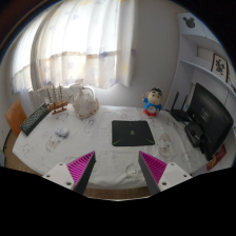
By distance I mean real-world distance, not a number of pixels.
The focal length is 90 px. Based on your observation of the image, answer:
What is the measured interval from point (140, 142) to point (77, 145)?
34.5cm

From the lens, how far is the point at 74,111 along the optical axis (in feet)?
2.143

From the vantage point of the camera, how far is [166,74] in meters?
0.778

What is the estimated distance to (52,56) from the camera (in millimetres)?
544

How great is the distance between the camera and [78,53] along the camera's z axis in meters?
0.645

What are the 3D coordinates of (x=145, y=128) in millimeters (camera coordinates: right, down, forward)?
(178, 69, 595)

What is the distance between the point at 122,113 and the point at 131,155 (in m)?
0.353

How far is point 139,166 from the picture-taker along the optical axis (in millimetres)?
381

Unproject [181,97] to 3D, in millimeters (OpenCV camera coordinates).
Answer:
(777, -246, 908)

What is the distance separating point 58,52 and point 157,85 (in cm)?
107.9

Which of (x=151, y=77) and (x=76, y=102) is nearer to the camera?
(x=76, y=102)

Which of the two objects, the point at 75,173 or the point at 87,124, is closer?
the point at 75,173

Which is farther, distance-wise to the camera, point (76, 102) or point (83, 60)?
point (83, 60)

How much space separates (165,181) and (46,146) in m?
0.550

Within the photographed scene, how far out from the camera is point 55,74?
0.685 m

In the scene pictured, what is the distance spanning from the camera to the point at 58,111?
0.615 m

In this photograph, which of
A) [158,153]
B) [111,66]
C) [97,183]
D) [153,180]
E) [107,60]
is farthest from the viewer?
[111,66]

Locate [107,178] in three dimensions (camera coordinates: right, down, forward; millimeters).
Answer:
(-43, 257, 325)

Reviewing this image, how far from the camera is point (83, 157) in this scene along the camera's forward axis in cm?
12.4

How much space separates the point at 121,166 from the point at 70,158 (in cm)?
24.8

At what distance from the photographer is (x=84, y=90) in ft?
2.927

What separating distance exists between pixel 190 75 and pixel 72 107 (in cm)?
127.0

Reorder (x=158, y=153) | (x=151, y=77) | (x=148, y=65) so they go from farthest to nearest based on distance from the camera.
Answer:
(x=151, y=77), (x=148, y=65), (x=158, y=153)
